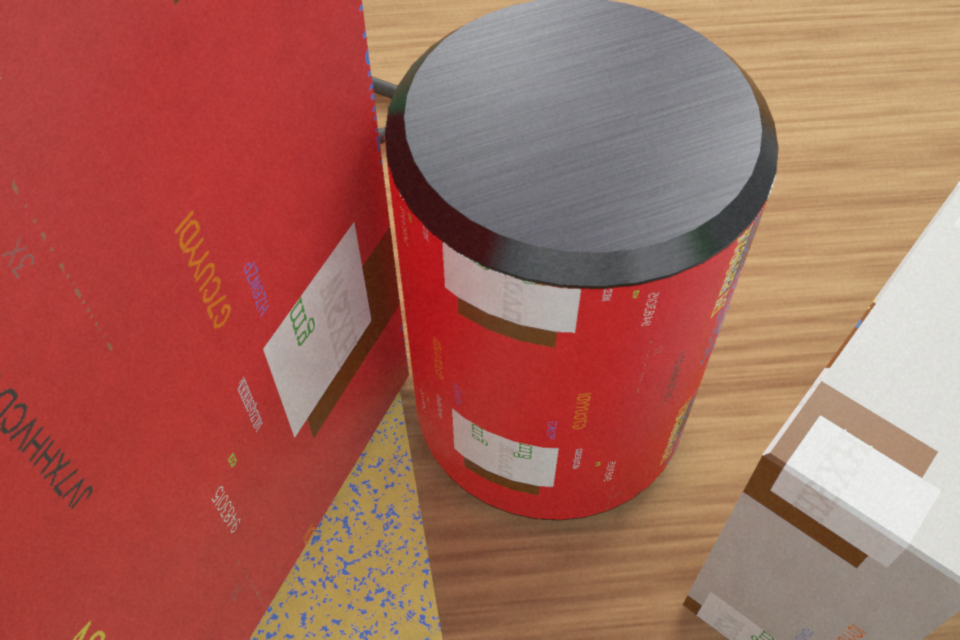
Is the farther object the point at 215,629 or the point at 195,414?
the point at 215,629

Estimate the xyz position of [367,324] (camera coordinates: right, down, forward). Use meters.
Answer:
(-0.027, 0.001, 0.230)

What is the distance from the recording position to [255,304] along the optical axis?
0.174 m

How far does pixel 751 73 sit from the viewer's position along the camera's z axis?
1.135 feet

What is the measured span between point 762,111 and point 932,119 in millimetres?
184

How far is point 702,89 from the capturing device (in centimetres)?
18.4

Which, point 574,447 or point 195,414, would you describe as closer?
point 195,414

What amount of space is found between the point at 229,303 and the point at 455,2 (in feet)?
0.777

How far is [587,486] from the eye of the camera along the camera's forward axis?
0.762 feet

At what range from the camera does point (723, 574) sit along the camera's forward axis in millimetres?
213

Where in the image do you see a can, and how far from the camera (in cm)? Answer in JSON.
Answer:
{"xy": [570, 243], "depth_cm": 16.4}

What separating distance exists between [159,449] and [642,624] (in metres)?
0.131

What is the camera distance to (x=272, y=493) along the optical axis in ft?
0.702

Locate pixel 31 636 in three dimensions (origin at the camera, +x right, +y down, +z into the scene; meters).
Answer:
(-0.068, 0.048, 0.147)

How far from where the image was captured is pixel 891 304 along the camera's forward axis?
187mm

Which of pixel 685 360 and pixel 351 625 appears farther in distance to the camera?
pixel 351 625

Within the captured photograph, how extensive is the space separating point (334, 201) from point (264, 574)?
94mm

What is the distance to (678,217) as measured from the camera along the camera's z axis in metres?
0.167
